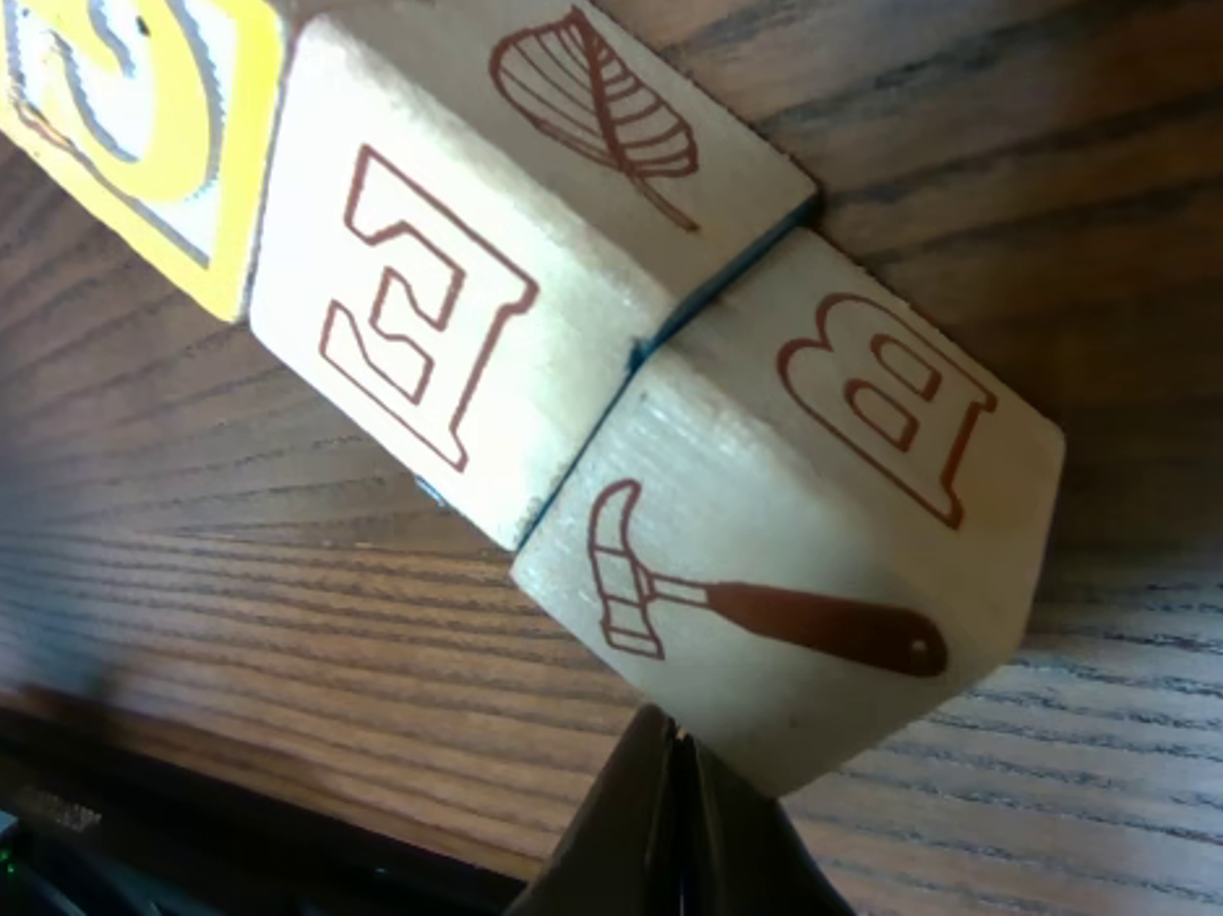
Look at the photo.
the yellow-faced block @ (x=116, y=108) z distance from camera	6 cm
the hammer-and-B block @ (x=817, y=551) measured width	3 cm
est. distance the hammer-and-B block @ (x=817, y=551) to the yellow-faced block @ (x=116, y=108)	6 cm
